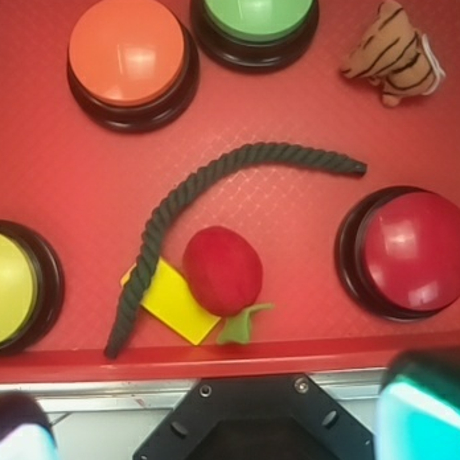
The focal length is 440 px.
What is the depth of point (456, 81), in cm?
29.6
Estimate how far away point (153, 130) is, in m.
0.287
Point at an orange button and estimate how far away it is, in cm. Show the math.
Position in the image: (128, 45)
Edge pixels: (69, 50), (184, 50)
Span in the image = 184 − 69 = 115 px
Physical span ≈ 7.0 cm
Depth = focal length × physical span ÷ span in the image = 440 × 7.0 ÷ 115 = 26.8 cm
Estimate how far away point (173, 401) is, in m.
0.286
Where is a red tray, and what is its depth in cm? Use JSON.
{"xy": [1, 144], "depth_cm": 28.6}
